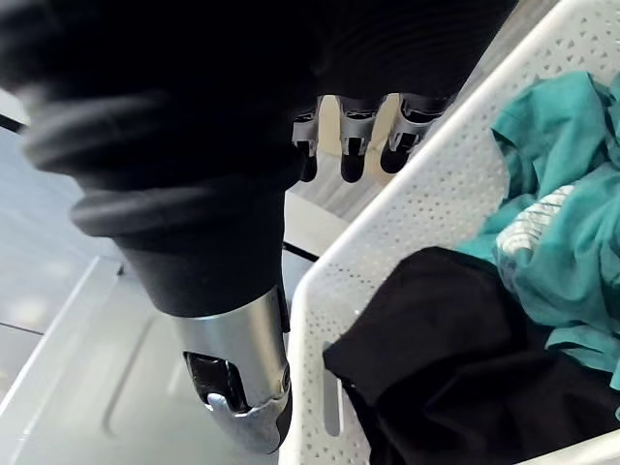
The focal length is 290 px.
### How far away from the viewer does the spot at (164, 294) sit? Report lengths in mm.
about 63 mm

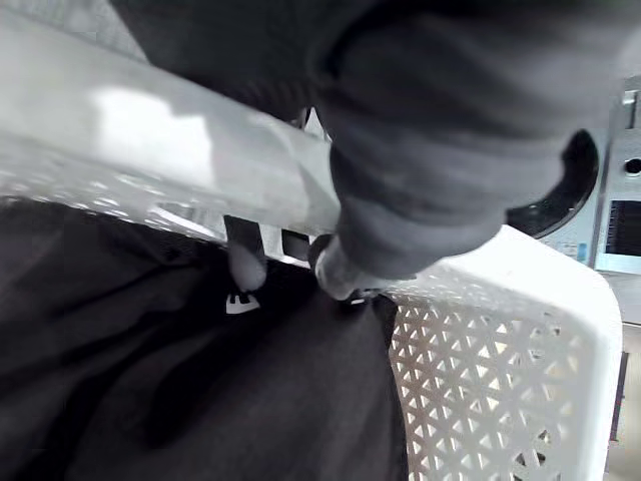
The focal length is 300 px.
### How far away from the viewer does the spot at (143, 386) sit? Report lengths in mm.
about 121 mm

